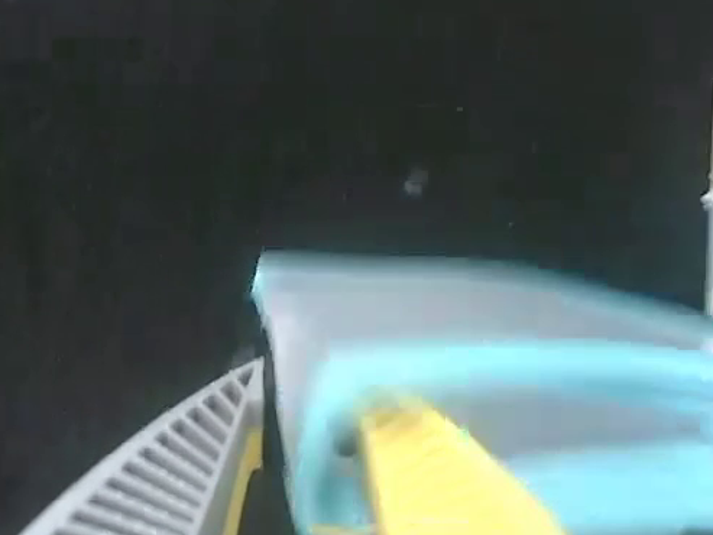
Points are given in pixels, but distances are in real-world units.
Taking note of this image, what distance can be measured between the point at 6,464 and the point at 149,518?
240 millimetres

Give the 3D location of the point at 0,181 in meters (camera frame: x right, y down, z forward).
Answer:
(-0.161, -0.039, 0.294)

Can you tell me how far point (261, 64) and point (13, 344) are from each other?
0.171 m

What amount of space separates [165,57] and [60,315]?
129 millimetres

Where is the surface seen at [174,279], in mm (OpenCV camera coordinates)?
(-84, 6, 300)

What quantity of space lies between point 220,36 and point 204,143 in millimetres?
53

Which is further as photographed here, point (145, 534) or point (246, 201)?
point (246, 201)

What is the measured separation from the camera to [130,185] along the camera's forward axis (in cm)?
30.1

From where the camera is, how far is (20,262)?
0.959 ft

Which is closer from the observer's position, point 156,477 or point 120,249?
point 156,477

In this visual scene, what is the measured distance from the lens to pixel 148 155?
30.3 cm

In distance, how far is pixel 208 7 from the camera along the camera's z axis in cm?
31.2

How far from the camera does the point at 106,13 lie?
0.307 m

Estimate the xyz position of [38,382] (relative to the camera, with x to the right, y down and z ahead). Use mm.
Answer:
(-141, 51, 289)

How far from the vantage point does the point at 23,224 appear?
29.4 cm

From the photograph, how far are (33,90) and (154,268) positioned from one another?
0.099 metres

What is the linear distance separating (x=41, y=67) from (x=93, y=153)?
1.86 inches

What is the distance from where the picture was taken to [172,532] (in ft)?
0.277

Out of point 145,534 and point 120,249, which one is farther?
point 120,249

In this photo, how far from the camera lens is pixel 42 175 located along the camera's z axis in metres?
0.296

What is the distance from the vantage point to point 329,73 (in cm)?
31.7
